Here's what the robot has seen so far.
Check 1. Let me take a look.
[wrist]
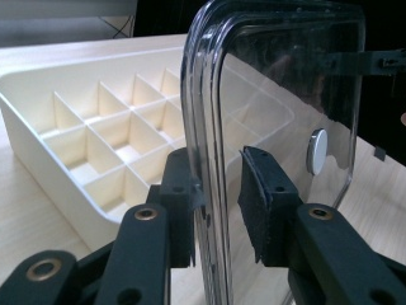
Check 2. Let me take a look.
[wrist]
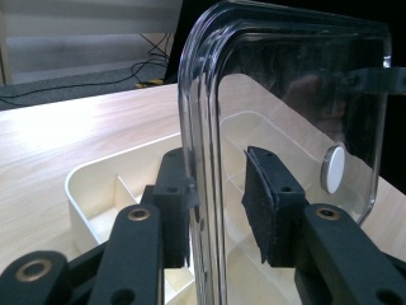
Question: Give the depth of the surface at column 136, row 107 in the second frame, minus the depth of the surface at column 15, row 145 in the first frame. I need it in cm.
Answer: 19.7 centimetres

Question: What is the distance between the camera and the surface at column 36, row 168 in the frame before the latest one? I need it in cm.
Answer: About 23.9 centimetres

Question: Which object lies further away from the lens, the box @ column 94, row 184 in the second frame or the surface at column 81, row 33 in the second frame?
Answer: The surface at column 81, row 33 in the second frame

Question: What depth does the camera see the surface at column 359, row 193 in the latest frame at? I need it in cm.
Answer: About 31.5 centimetres

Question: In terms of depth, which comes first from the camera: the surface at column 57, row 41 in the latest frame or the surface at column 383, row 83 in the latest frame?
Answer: The surface at column 383, row 83 in the latest frame

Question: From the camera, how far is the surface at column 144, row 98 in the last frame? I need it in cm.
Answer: About 47.9 centimetres

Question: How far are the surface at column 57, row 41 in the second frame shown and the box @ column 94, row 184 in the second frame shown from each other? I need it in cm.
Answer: About 177.8 centimetres

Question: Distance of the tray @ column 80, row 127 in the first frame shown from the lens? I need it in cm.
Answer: About 26.3 centimetres

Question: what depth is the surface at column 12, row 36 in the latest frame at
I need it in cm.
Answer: About 119.1 centimetres

